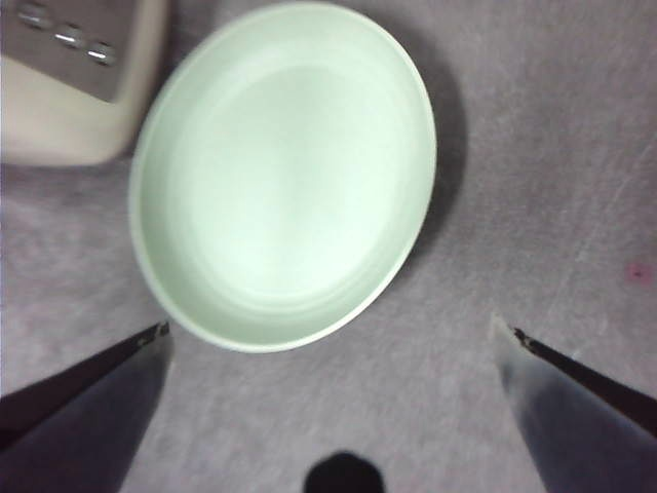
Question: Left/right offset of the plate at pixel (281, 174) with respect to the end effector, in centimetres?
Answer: Left by 3.2 cm

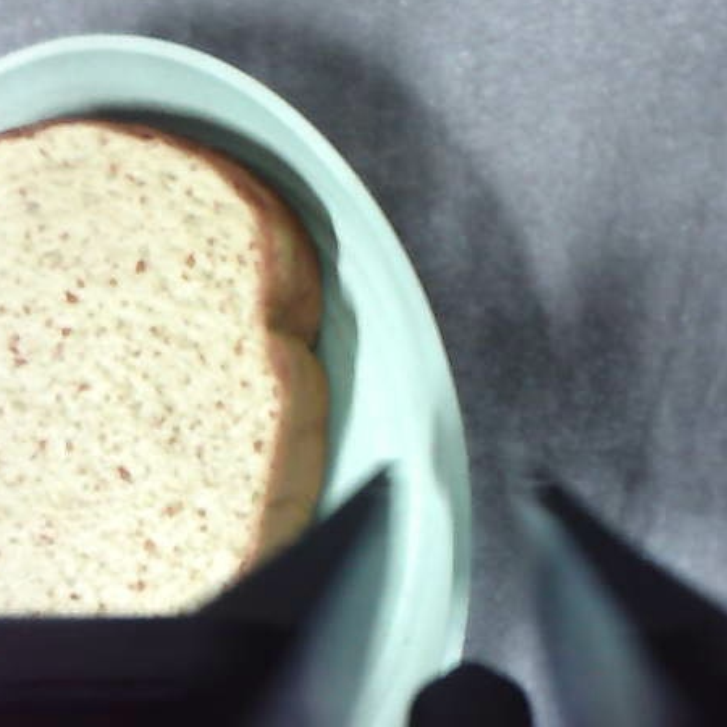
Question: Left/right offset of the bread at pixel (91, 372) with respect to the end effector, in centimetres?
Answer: Left by 8.1 cm

